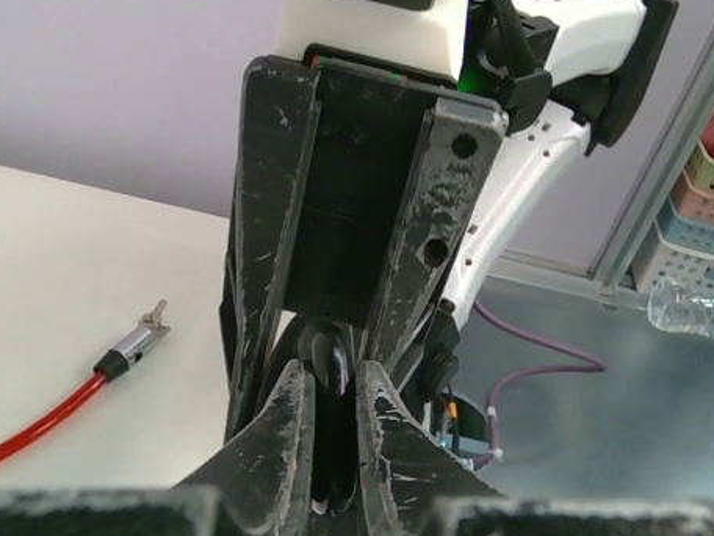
Depth of point column 659, row 262 from the viewer (centimeters)?
78.4 centimeters

How far is point column 548, row 152 located from point column 436, row 232 (centimeters)?
35.1 centimeters

what is distance of point column 436, row 232 to the camera
Answer in centimeters.
20.4 centimeters

What's the camera depth reading for point column 177, row 364 (centimeters)?
61.5 centimeters

Which lies at the greater depth: point column 548, row 152 or point column 2, row 148?
Point column 2, row 148

Quick one: how much further out is point column 677, row 296 than point column 362, row 417 (centimeters)?
65.7 centimeters

